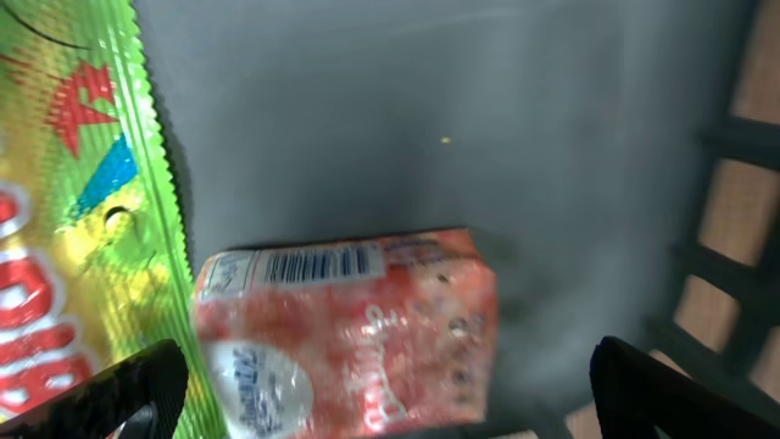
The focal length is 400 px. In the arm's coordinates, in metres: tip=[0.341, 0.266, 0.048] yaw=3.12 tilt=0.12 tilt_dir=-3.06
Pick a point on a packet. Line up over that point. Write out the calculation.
Packet: at (345, 327)
Spot straight below the gripper: (384, 343)
Error right in the image ≈ -0.010 m
Error up in the image ≈ 0.006 m
Image right, in the arm's axes = (cos(yaw), sin(yaw)) = (cos(3.12), sin(3.12)) = (-1.000, 0.022)
Image up, in the arm's axes = (-sin(yaw), cos(yaw)) = (-0.022, -1.000)
Move = error right × image right + error up × image up = -0.010 × (-1.000, 0.022) + 0.006 × (-0.022, -1.000) = (0.010, -0.006) m
Target = tip + move = (0.341, 0.266) + (0.010, -0.006) = (0.351, 0.260) m
Distance to move = √(0.010² + (-0.006)²) = 0.012 m
Lined up already (within 0.02 m)? 0.012 < 0.02, so yes
